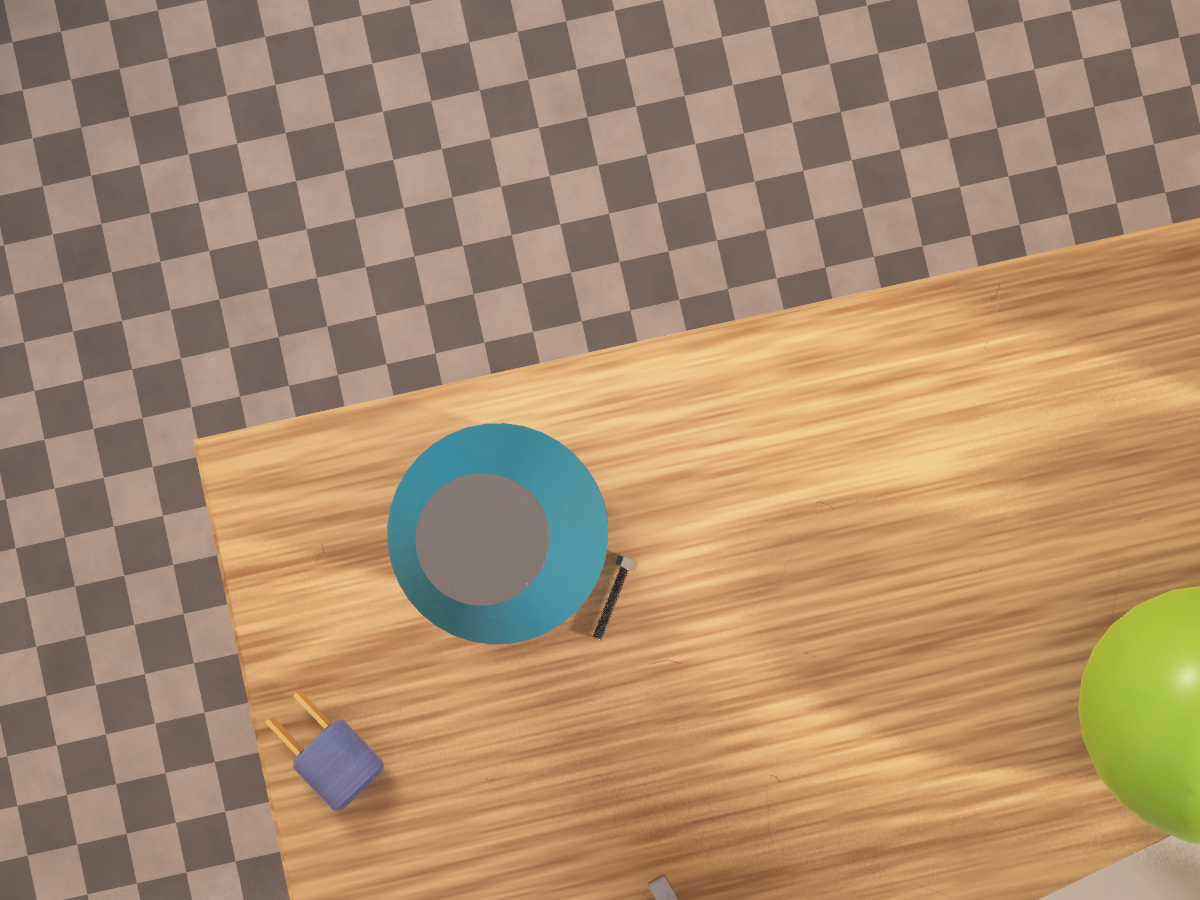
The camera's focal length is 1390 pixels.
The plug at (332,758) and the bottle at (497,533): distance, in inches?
6.8 inches
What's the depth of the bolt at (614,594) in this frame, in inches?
18.4 inches
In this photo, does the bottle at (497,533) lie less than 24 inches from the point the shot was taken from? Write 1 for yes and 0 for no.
1
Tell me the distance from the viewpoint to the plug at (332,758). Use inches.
17.8 inches
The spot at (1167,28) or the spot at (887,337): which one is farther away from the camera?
The spot at (1167,28)
